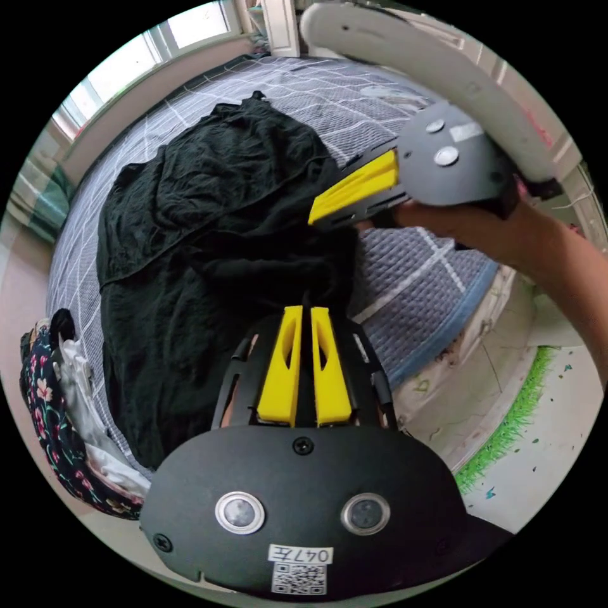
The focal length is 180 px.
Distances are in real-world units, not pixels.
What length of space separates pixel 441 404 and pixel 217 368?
324 mm

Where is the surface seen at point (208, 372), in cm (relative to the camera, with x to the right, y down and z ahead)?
(-12.0, 7.8, 18.9)

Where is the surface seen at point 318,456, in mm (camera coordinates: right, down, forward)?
(4, 46, 44)

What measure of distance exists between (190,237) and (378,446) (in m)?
0.28

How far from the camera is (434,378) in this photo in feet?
0.66

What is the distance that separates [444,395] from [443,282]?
172 mm

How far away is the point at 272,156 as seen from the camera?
8.44 inches

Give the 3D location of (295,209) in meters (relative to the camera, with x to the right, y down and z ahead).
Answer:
(-0.014, -0.122, 0.201)

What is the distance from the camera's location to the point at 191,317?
0.653 ft

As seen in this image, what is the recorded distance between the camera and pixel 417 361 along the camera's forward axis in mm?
200

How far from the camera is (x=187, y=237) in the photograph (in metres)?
0.20

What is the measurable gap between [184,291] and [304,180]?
225 millimetres

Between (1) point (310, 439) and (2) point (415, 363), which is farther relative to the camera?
(2) point (415, 363)

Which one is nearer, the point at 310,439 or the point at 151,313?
the point at 310,439

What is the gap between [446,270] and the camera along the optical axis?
212 millimetres

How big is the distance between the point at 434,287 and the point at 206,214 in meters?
0.34

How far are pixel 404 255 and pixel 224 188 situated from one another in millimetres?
288

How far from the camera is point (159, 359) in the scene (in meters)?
0.19

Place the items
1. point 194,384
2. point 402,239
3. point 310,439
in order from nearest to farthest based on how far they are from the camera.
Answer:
point 310,439 → point 194,384 → point 402,239

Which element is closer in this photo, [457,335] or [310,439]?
[310,439]

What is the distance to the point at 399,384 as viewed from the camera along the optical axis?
19.9 centimetres

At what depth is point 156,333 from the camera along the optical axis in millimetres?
193

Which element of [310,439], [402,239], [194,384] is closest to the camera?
[310,439]
